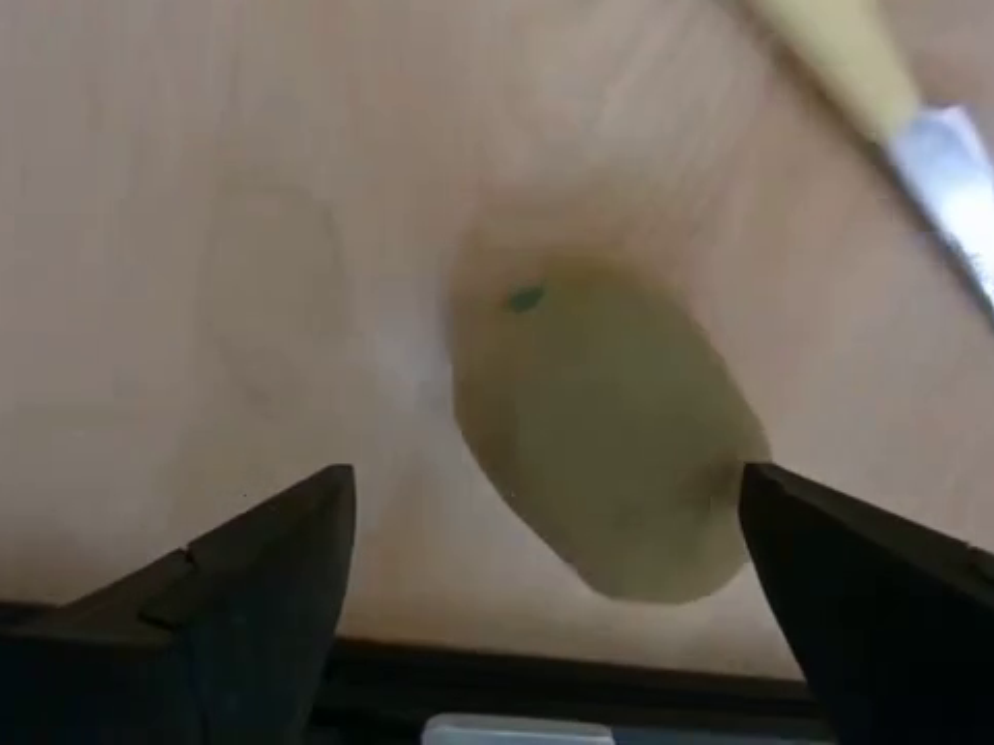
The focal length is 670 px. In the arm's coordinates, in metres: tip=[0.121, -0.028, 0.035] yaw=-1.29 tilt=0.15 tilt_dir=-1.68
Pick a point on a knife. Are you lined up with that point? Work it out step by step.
Knife: at (945, 154)
Going straight down, the gripper lands at: (535, 465)
Gap right in the image ≈ 0.090 m
Gap up in the image ≈ 0.048 m
Image right, in the arm's axes = (cos(yaw), sin(yaw)) = (cos(-1.29), sin(-1.29)) = (0.277, -0.961)
Image up, in the arm's axes = (-sin(yaw), cos(yaw)) = (0.961, 0.277)
Move = gap right × image right + gap up × image up = 0.090 × (0.277, -0.961) + 0.048 × (0.961, 0.277) = (0.071, -0.073) m
Goal = tip + move = (0.121, -0.028) + (0.071, -0.073) = (0.192, -0.101) m
Length of the move = √(0.071² + (-0.073)²) = 0.102 m
Lined up (within 0.02 m)? 0.102 ≥ 0.02, so no
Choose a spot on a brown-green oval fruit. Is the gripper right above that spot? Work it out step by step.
Brown-green oval fruit: at (614, 423)
Going straight down, the gripper lands at: (535, 465)
Gap right in the image ≈ 0.013 m
Gap up in the image ≈ 0.009 m
Image right, in the arm's axes = (cos(yaw), sin(yaw)) = (cos(-1.29), sin(-1.29)) = (0.277, -0.961)
Image up, in the arm's axes = (-sin(yaw), cos(yaw)) = (0.961, 0.277)
Move = gap right × image right + gap up × image up = 0.013 × (0.277, -0.961) + 0.009 × (0.961, 0.277) = (0.012, -0.010) m
Goal = tip + move = (0.121, -0.028) + (0.012, -0.010) = (0.133, -0.038) m
Length of the move = √(0.012² + (-0.010)²) = 0.016 m
Lined up (within 0.02 m)? 0.016 < 0.02, so yes
